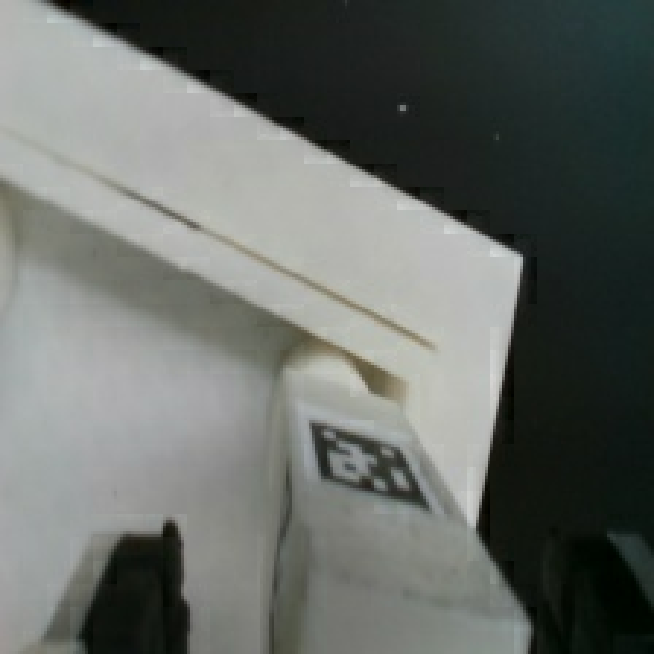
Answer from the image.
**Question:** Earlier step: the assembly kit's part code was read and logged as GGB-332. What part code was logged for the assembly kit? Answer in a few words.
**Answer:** GGB-332

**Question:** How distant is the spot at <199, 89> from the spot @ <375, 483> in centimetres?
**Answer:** about 7.3 centimeters

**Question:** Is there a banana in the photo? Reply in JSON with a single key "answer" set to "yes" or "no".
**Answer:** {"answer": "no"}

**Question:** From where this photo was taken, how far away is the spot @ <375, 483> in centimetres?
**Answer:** about 8.1 centimeters

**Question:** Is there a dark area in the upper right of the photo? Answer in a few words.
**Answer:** Yes, there is.

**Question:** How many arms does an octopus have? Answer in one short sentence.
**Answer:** An octopus has eight arms.

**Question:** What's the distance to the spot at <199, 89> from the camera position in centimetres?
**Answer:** about 11.7 centimeters

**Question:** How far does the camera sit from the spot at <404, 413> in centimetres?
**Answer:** about 12.7 centimeters

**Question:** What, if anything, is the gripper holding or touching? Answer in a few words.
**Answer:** A white piece is between the jaws; contact is unclear.

